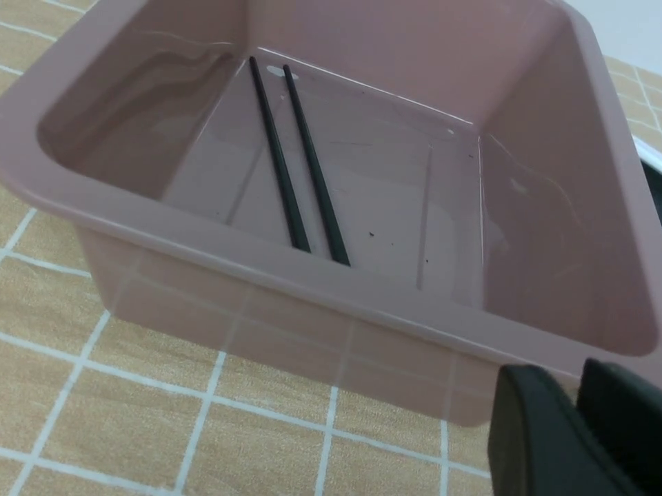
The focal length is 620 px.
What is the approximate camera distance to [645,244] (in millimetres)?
234

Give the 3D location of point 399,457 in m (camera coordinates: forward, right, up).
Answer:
(0.241, 0.027, -0.081)

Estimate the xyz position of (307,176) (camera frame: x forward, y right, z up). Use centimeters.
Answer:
(34.2, -1.3, 4.0)

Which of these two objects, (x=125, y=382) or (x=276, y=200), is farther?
(x=276, y=200)

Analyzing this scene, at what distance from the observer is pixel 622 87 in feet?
1.854

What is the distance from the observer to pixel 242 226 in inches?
11.82

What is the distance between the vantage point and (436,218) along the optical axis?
1.159 ft

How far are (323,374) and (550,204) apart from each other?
14.4 centimetres

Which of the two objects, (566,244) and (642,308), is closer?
(642,308)

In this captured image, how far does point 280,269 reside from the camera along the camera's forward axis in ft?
0.552

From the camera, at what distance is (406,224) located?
341mm

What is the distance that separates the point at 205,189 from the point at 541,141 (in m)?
0.182

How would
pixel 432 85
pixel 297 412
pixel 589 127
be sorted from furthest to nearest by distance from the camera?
pixel 432 85, pixel 589 127, pixel 297 412

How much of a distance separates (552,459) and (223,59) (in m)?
0.331

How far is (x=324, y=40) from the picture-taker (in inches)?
16.01

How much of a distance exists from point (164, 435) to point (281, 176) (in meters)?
0.158

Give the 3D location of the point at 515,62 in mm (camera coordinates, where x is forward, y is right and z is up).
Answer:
(402, 117, 118)

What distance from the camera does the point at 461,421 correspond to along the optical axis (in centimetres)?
25.5

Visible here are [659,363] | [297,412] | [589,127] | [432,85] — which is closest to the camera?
[659,363]

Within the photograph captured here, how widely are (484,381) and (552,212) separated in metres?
0.121

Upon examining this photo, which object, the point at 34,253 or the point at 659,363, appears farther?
the point at 34,253

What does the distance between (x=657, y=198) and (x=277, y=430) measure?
1.091 ft

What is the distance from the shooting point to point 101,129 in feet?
0.747
